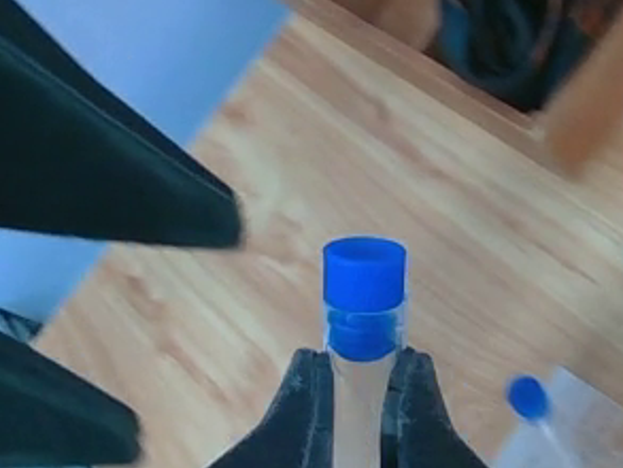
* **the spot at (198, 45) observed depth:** 24.1 inches.
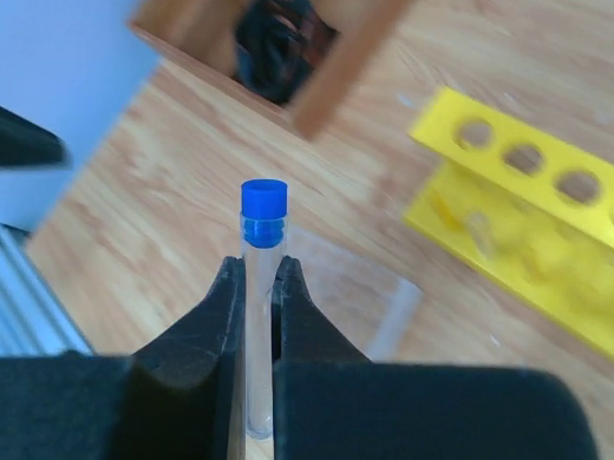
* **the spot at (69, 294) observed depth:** 20.6 inches.
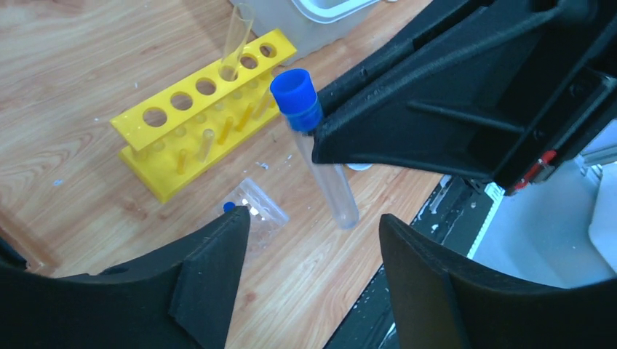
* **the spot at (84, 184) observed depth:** 13.5 inches.
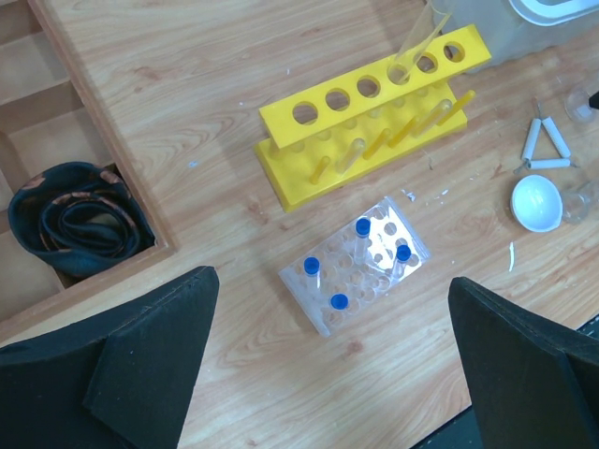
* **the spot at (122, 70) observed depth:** 16.7 inches.
